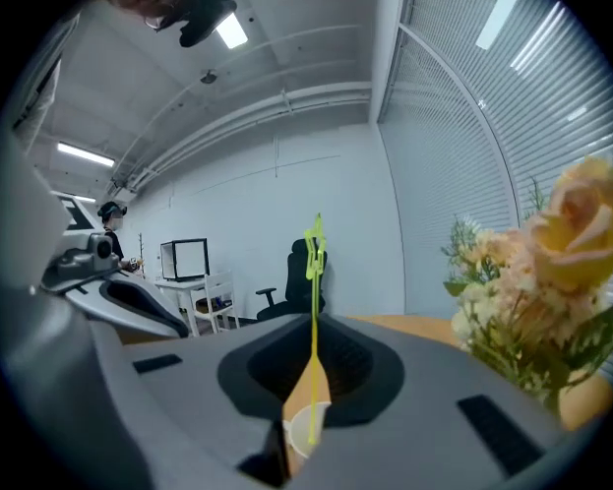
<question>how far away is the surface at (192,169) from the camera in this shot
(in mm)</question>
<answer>Somewhere near 2256 mm.</answer>
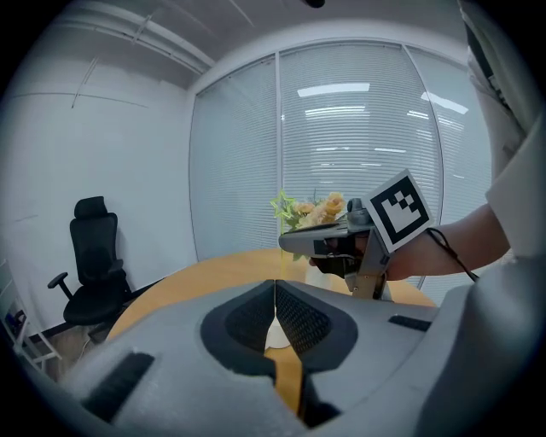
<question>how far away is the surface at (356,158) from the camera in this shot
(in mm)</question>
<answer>Somewhere near 655 mm.</answer>
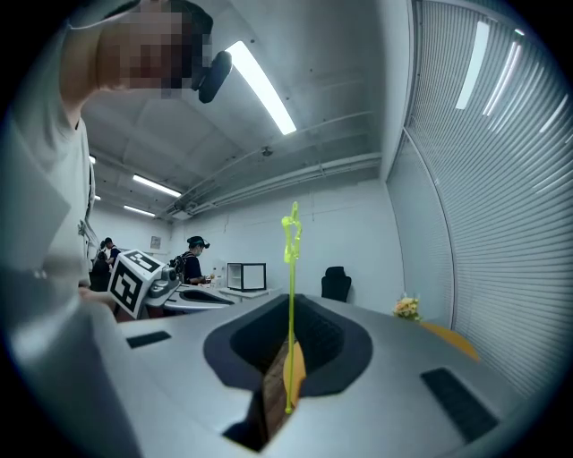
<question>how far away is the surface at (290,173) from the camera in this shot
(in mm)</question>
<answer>Somewhere near 2313 mm.</answer>
